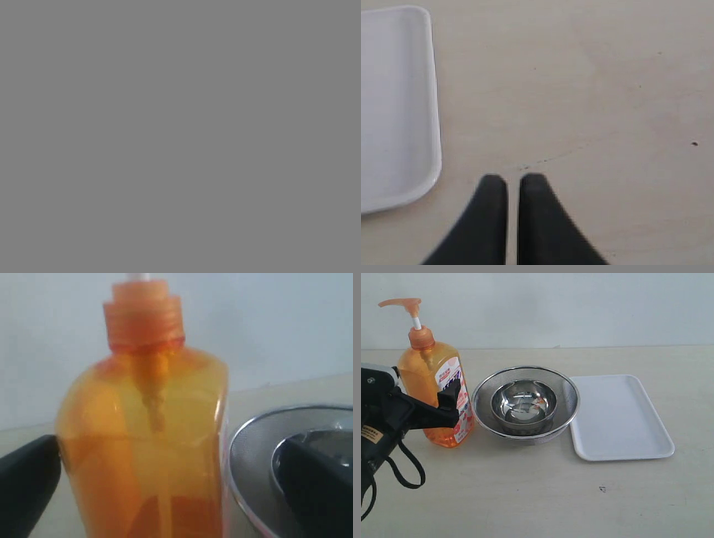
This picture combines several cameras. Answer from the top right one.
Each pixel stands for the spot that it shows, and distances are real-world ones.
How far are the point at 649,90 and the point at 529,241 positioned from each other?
0.325 metres

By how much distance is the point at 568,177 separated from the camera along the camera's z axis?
1.095ft

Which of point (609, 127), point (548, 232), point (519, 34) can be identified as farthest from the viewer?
point (519, 34)

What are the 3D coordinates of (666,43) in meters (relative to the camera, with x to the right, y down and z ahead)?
(0.115, -0.079, 0.446)

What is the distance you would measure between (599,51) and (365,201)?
235mm

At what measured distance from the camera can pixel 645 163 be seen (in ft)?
1.118

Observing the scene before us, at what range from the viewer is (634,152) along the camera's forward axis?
34.8 centimetres

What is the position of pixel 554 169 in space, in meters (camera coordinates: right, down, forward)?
(0.011, 0.024, 0.340)

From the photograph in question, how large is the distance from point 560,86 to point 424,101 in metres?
0.112

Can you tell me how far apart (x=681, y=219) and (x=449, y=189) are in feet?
0.476

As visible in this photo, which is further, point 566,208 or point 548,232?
point 566,208

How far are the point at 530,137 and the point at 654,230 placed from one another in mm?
110

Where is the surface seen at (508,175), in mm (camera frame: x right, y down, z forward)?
(-19, 28, 338)

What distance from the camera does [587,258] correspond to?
0.084 meters

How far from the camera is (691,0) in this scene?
50.1cm

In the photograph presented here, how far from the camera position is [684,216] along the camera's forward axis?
308mm

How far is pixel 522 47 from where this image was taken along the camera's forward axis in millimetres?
455

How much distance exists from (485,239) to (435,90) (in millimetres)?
331

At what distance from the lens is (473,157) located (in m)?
0.352

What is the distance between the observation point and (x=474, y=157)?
352mm

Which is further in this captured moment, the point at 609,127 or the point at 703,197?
the point at 609,127

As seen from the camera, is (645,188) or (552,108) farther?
(552,108)

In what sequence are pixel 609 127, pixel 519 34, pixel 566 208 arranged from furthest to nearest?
pixel 519 34
pixel 609 127
pixel 566 208
